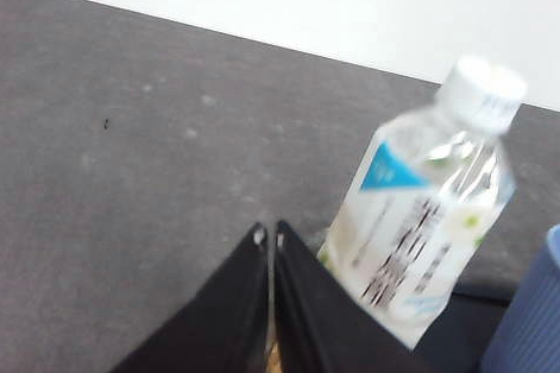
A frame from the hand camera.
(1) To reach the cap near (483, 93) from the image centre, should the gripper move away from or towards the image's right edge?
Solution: towards
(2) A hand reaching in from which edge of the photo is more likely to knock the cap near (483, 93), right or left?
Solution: right
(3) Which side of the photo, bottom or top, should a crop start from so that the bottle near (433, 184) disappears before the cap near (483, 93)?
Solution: bottom
